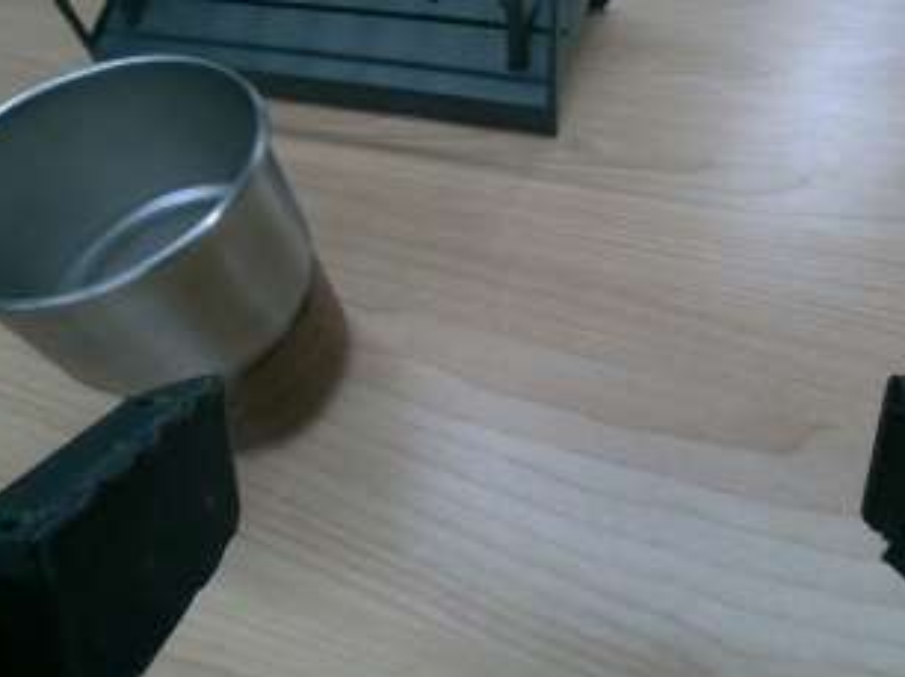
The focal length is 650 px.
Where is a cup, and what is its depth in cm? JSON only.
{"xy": [107, 229], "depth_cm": 18.0}
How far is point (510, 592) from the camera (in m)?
0.16
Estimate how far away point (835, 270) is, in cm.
20.5
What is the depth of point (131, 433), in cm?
7.0
